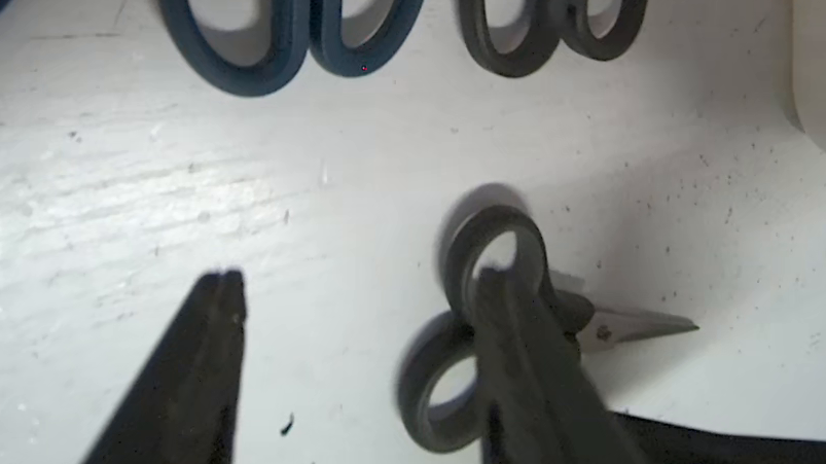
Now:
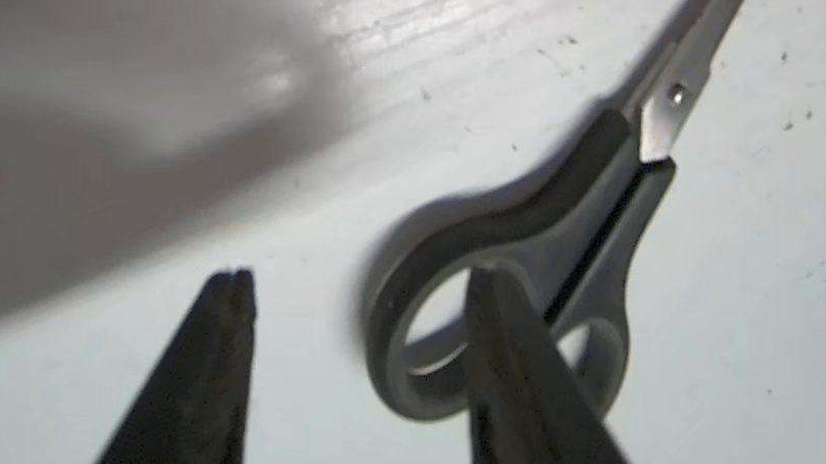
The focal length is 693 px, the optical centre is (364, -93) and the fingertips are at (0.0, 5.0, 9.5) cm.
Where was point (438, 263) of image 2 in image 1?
[444, 354]
